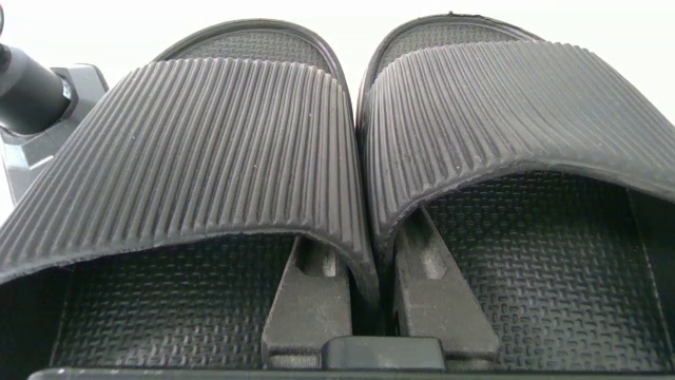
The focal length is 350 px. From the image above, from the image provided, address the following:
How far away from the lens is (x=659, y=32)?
36.4 centimetres

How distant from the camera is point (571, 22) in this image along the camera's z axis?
39.6 centimetres

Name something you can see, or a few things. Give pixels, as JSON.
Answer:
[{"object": "black slippers", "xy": [232, 157]}]

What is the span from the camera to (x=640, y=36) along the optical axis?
369 millimetres

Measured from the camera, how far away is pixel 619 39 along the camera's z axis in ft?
1.23
